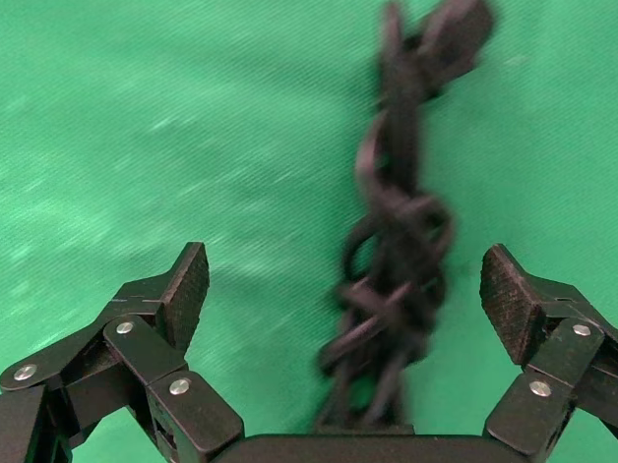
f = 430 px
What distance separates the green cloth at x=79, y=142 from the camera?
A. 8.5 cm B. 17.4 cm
B

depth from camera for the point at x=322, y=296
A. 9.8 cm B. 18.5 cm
B

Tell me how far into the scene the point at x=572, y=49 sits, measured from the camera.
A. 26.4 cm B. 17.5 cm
B

